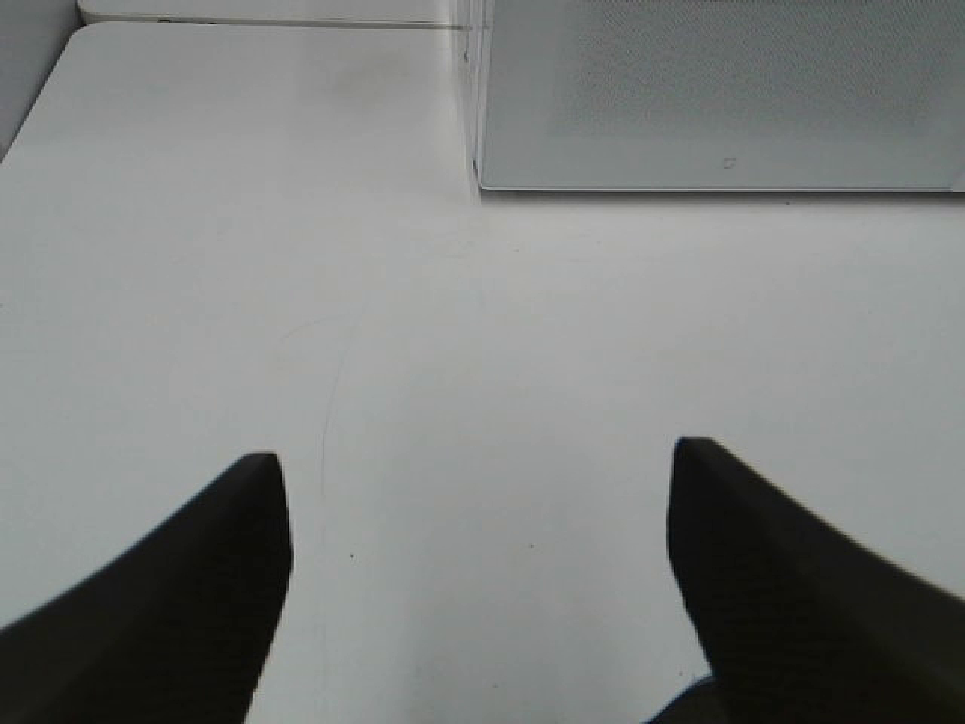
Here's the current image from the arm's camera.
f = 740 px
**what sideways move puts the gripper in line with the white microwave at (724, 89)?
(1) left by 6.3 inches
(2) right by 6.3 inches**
(2) right by 6.3 inches

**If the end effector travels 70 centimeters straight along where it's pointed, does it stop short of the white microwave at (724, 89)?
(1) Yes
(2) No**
(2) No

